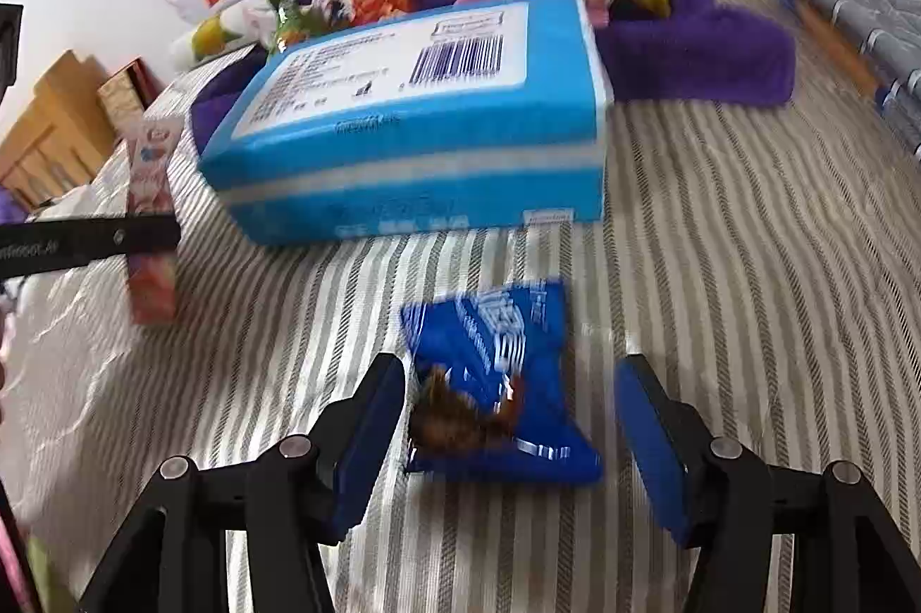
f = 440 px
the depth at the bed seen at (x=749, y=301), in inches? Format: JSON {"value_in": 5.1}
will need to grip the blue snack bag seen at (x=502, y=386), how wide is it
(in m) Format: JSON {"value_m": 0.041}
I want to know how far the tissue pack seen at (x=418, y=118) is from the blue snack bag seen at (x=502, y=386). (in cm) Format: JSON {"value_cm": 8.1}
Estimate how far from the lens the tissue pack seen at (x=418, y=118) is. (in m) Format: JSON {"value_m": 0.125}
